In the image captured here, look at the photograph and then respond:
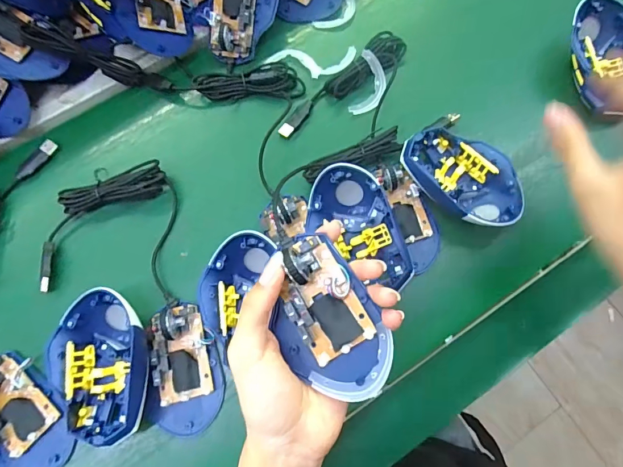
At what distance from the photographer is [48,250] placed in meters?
0.389

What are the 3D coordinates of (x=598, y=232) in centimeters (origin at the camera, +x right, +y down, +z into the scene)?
(18.5, -0.1, 23.9)

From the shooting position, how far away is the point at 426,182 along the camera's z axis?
0.355 metres

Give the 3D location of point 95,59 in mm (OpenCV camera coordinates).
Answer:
(-212, -173, 411)

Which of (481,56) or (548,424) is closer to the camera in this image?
(481,56)

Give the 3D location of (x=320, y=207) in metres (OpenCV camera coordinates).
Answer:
(0.009, -0.023, 0.354)

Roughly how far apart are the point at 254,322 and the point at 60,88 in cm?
36.2

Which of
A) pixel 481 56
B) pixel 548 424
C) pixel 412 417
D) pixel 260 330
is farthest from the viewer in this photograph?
pixel 548 424

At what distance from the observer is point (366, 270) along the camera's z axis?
0.256 meters

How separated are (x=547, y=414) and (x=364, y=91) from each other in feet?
3.256

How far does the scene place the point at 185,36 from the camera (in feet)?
1.409

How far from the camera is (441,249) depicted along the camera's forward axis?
1.219 ft

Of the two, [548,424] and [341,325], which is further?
[548,424]

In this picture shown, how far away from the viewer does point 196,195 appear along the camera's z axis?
404 millimetres

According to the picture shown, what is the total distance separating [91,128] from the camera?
43.1 centimetres

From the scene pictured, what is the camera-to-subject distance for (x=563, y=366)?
3.174 ft

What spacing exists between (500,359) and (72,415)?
1.163 feet

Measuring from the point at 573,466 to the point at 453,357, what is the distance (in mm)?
864

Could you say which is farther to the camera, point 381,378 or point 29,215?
point 29,215

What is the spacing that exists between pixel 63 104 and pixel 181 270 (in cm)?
22.0

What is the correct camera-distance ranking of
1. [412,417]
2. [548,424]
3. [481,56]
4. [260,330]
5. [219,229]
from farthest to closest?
[548,424] → [481,56] → [219,229] → [412,417] → [260,330]

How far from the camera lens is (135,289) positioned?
377mm

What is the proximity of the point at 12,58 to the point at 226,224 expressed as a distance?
0.244 m
